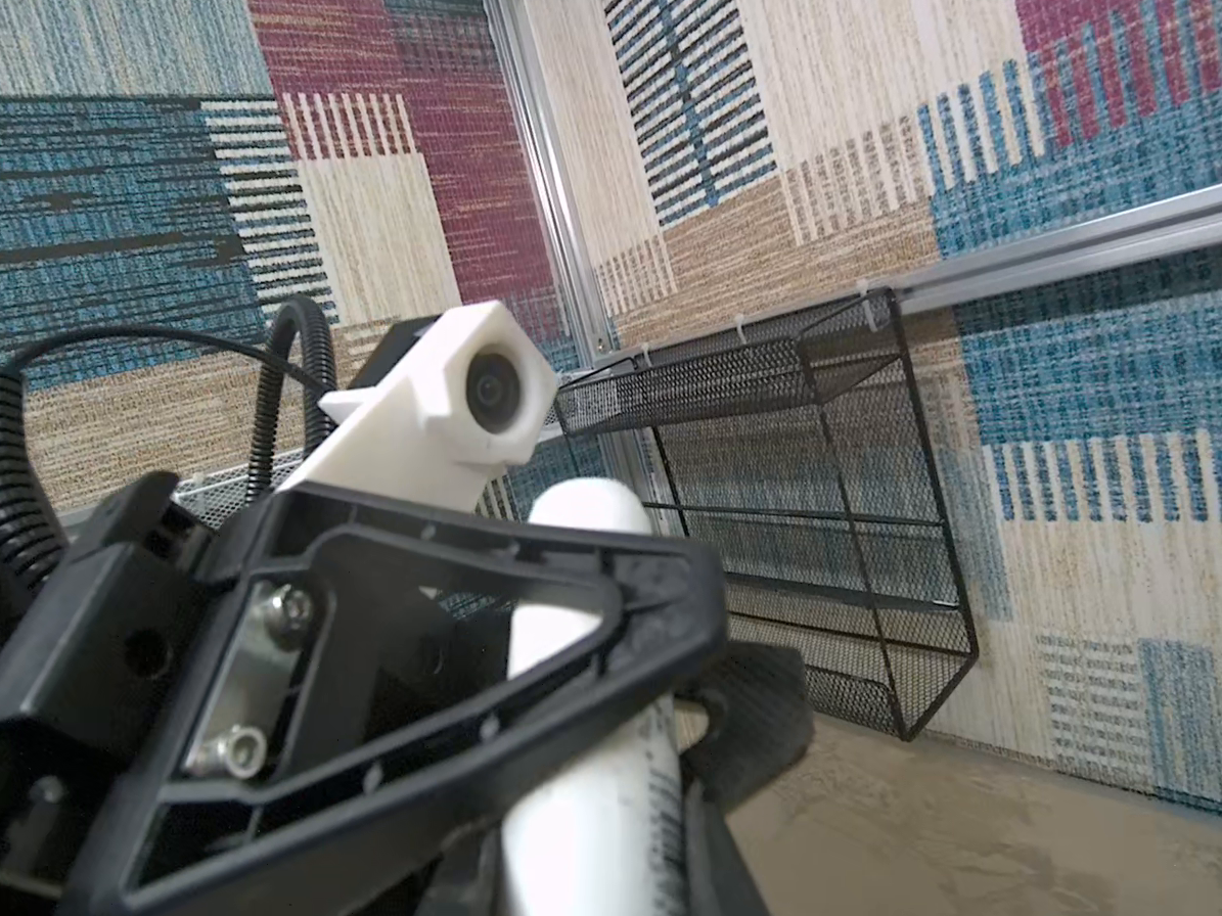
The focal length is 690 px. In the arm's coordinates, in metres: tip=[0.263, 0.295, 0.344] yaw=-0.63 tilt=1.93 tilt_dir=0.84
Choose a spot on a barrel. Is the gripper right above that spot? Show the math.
Barrel: pixel (581, 866)
Spot straight below the gripper: (582, 856)
Gap right in the picture ≈ 0.003 m
Gap up in the picture ≈ -0.016 m
Picture right, in the arm's axes = (cos(yaw), sin(yaw)) = (cos(-0.63), sin(-0.63)) = (0.808, -0.589)
Picture up, in the arm's axes = (-sin(yaw), cos(yaw)) = (0.589, 0.808)
Move = gap right × picture right + gap up × picture up = 0.003 × (0.808, -0.589) + (-0.016) × (0.589, 0.808) = (-0.007, -0.015) m
Goal = tip + move = (0.263, 0.295) + (-0.007, -0.015) = (0.256, 0.280) m
Length of the move = √((-0.007)² + (-0.015)²) = 0.017 m
Lined up (within 0.02 m)? 0.017 < 0.02, so yes
